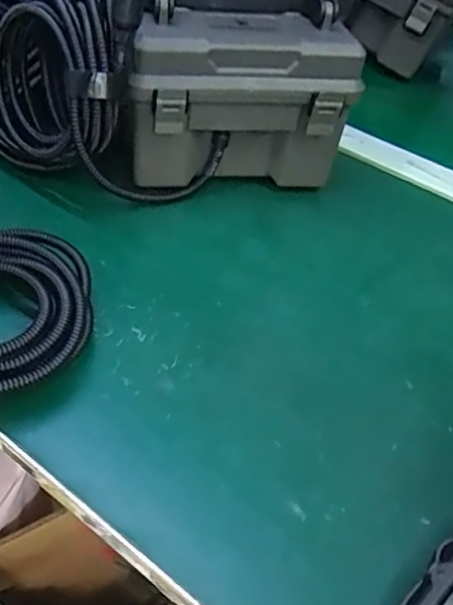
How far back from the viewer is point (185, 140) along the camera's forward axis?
43.9 centimetres

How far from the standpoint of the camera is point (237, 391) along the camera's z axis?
34.0cm

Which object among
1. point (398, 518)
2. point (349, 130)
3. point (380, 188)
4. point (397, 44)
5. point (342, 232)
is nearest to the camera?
point (398, 518)

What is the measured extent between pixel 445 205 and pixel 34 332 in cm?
36.2

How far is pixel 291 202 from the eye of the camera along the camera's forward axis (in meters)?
0.485

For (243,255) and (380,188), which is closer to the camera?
(243,255)

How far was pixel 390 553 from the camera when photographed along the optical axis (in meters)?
0.281

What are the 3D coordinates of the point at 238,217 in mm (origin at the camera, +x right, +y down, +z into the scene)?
(9, -66, 458)

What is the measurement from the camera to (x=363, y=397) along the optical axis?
0.347 meters

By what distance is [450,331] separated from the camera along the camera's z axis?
15.50 inches

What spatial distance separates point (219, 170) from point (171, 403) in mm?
219

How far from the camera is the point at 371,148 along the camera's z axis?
22.14 inches

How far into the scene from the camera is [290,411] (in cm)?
33.4

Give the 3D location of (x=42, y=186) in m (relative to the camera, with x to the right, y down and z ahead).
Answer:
(-0.147, -0.092, 0.456)

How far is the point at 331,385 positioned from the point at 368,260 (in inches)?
4.82

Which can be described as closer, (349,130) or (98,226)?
(98,226)

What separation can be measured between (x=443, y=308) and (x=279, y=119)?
17.9 centimetres

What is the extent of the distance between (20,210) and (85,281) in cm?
13.8

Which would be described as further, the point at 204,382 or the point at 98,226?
the point at 98,226

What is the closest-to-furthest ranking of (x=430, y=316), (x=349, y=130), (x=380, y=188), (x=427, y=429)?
(x=427, y=429), (x=430, y=316), (x=380, y=188), (x=349, y=130)

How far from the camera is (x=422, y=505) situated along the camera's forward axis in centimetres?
30.4

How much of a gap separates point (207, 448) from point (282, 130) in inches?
9.90

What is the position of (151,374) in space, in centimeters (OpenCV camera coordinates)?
(-4.5, 4.3, 34.0)
